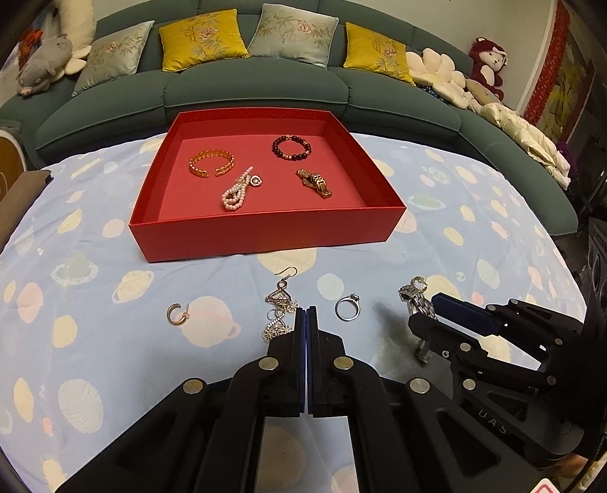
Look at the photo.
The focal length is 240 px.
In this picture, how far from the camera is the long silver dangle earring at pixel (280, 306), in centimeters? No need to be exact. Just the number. 19
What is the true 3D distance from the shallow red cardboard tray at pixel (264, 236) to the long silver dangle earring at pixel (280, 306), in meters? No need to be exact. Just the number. 0.06
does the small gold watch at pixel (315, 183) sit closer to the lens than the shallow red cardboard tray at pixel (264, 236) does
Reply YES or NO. NO
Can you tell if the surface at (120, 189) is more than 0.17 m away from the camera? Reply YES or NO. YES
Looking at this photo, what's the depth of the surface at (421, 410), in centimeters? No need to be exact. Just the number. 5
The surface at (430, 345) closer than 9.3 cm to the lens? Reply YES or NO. NO
